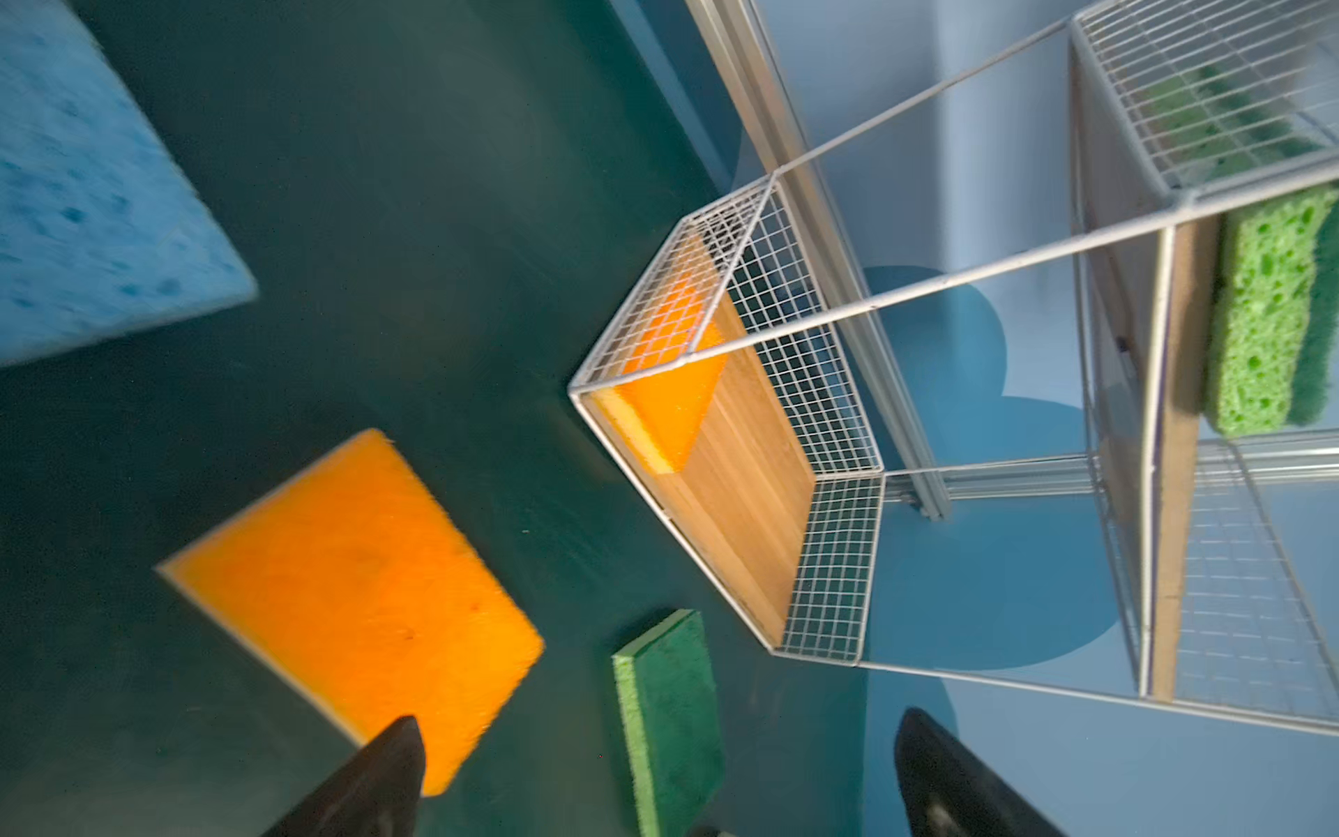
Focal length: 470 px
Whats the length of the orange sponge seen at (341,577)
0.118 m
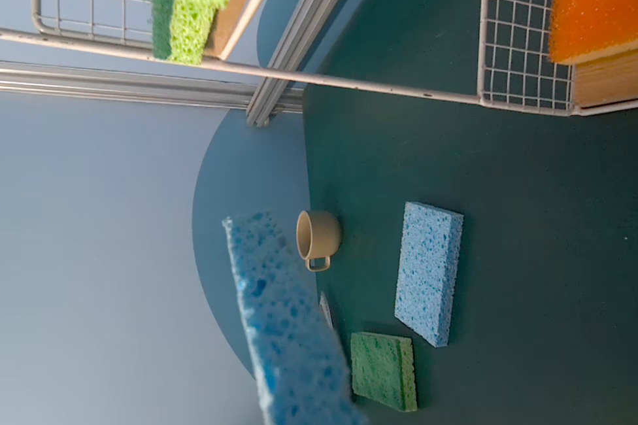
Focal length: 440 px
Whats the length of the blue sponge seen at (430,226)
0.119 m
